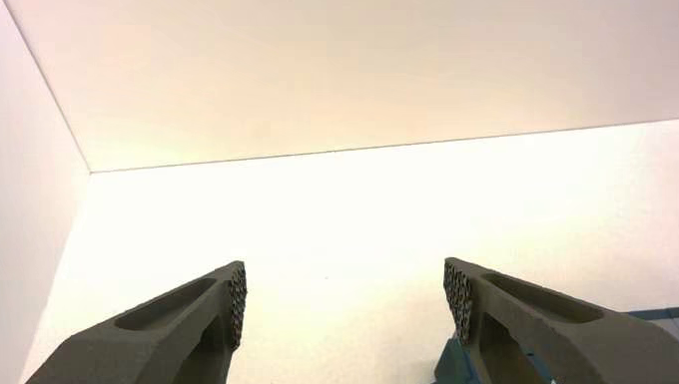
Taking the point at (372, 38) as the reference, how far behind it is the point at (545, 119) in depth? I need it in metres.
0.138
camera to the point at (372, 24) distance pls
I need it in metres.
0.541
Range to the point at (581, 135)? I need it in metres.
0.707
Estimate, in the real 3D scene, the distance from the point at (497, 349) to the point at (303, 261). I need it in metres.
0.451
